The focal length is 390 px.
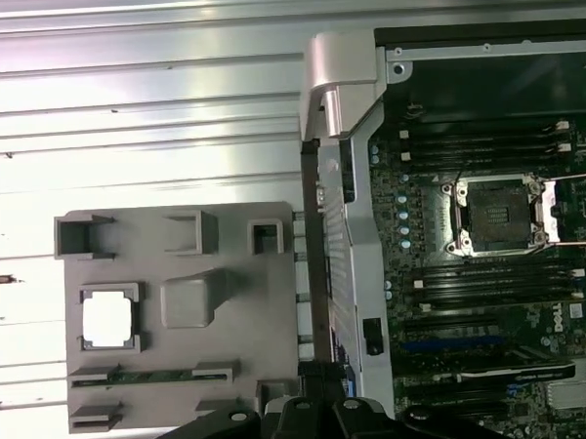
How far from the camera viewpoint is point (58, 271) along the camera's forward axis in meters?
0.371

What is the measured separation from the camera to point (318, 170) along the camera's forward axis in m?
0.350

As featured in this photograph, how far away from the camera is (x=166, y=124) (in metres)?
0.382

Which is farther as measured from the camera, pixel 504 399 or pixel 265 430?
pixel 504 399

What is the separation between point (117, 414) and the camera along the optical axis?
35.7cm

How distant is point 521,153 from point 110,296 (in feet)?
1.327

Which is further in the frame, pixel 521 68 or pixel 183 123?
pixel 183 123

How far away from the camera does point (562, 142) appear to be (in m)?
0.350

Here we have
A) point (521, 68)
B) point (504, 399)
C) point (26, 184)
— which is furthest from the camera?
point (26, 184)

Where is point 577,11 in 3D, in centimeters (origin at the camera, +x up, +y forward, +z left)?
(21.6, 39.8, -29.5)

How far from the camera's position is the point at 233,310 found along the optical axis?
364 millimetres

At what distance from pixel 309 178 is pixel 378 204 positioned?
0.069 meters

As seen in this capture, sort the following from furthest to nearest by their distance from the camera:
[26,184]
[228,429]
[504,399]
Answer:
[26,184]
[504,399]
[228,429]

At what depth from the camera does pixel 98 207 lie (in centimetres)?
37.6

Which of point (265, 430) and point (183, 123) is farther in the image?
point (183, 123)

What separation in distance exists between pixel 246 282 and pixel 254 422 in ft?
0.860

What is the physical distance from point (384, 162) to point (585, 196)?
197mm

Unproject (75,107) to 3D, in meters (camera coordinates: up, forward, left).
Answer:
(0.110, 0.382, 0.214)

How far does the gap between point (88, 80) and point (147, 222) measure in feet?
0.510

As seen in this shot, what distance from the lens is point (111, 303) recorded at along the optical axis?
13.76 inches

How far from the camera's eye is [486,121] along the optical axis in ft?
1.195

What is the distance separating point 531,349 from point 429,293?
9.3 cm

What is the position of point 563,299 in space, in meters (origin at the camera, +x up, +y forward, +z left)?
(-0.074, 0.347, -0.249)
